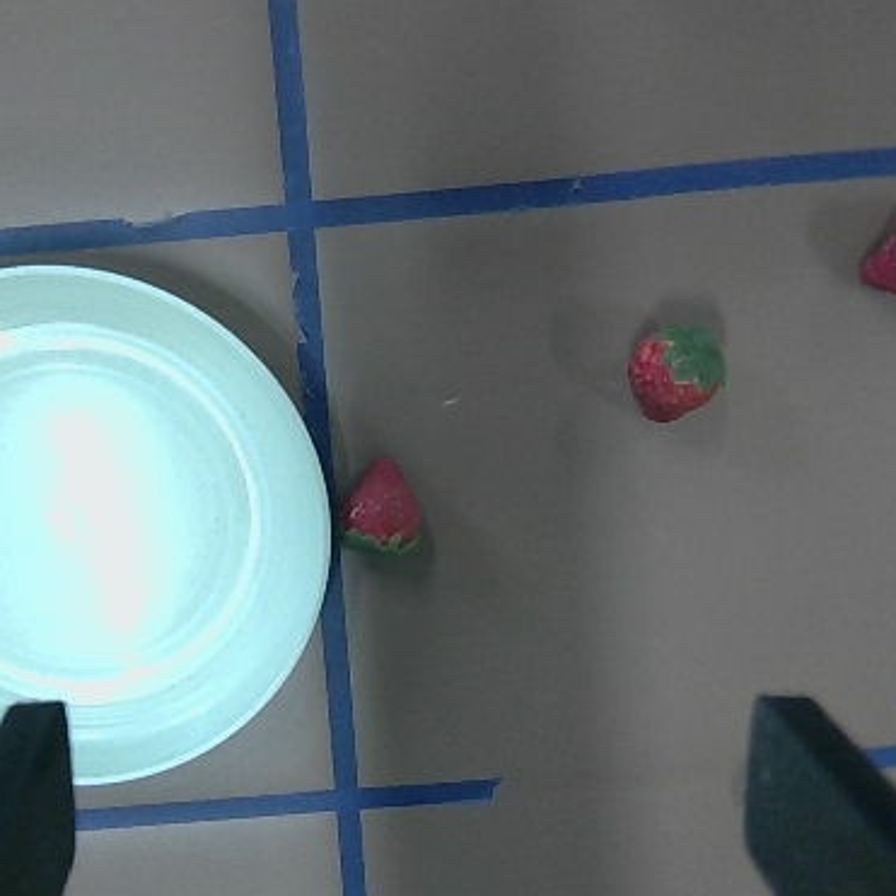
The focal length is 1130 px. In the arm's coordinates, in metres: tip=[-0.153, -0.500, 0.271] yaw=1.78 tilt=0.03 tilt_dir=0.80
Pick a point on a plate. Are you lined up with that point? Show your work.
Plate: pixel (56, 484)
Spot straight below the gripper: (362, 394)
Offset right in the image ≈ -0.115 m
Offset up in the image ≈ -0.032 m
Image right, in the arm's axes = (cos(yaw), sin(yaw)) = (cos(1.78), sin(1.78)) = (-0.208, 0.978)
Image up, in the arm's axes = (-sin(yaw), cos(yaw)) = (-0.978, -0.208)
Move = offset right · image right + offset up · image up = -0.115 · (-0.208, 0.978) + (-0.032) · (-0.978, -0.208) = (0.055, -0.106) m
Goal = tip + move = (-0.153, -0.500) + (0.055, -0.106) = (-0.098, -0.606) m
Length of the move = √(0.055² + (-0.106)²) = 0.119 m
Lined up (within 0.02 m)? 0.119 ≥ 0.02, so no
